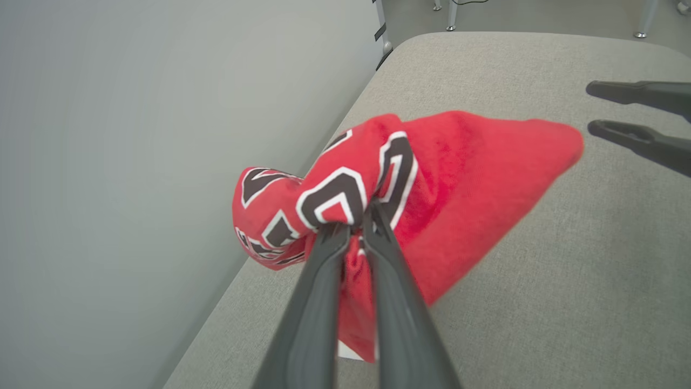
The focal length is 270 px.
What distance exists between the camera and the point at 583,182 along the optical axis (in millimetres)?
316

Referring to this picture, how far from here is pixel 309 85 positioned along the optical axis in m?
0.580

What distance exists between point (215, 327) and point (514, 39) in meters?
0.733

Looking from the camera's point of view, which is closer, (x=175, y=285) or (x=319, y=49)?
(x=175, y=285)

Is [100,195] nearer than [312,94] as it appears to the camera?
Yes

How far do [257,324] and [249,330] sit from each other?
1.1 centimetres

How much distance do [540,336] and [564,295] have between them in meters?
0.050

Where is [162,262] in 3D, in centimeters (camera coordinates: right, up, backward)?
(-33.6, -14.2, -47.7)

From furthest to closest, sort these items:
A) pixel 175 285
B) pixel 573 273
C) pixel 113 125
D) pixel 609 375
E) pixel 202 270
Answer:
pixel 202 270
pixel 175 285
pixel 113 125
pixel 573 273
pixel 609 375

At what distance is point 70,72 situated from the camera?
0.291 metres

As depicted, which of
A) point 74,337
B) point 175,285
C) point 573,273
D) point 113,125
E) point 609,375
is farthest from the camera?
point 175,285

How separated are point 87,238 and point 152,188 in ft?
0.361

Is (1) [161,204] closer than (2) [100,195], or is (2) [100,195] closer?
(2) [100,195]

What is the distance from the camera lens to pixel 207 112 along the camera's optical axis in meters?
0.435

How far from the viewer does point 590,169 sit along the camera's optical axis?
0.323 metres

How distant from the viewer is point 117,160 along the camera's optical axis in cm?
36.4

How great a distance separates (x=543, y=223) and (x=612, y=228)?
71mm

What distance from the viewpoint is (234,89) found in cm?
45.6

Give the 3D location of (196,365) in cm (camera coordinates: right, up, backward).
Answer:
(-17.7, -21.5, -30.4)

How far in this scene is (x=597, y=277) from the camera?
0.840 ft

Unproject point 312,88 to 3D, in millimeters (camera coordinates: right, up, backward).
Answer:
(-73, 219, -594)

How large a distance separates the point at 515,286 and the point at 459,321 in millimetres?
70

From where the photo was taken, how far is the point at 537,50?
1.609 feet
